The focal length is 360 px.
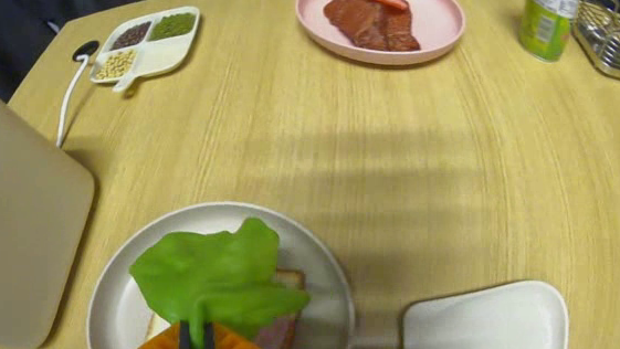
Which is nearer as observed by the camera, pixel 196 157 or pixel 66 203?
pixel 66 203

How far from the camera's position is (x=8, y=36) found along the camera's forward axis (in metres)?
0.64

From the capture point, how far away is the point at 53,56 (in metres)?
0.51

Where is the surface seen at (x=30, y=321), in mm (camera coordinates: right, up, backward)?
(-218, -144, -208)

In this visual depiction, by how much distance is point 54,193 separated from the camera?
24.6 centimetres

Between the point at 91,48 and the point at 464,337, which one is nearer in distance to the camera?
the point at 464,337

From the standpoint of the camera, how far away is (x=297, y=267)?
24.7 cm

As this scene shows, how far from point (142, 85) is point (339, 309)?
0.37m

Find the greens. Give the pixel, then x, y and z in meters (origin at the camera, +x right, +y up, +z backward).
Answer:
(217, 281), at (-0.040, -0.055, -0.152)

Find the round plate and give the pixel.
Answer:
[117,310]

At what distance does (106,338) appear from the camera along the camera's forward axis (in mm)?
214

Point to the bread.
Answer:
[291, 282]

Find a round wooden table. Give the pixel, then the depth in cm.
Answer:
(477, 168), 29.0 cm

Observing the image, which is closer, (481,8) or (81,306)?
(81,306)

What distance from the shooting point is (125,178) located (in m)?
0.33

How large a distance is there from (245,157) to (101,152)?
172mm

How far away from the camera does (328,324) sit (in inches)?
8.73

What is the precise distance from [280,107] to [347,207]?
0.13m

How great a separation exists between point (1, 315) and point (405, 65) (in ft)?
1.50

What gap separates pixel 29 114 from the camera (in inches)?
16.59

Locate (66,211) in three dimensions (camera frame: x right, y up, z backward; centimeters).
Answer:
(-20.7, -3.7, -26.0)
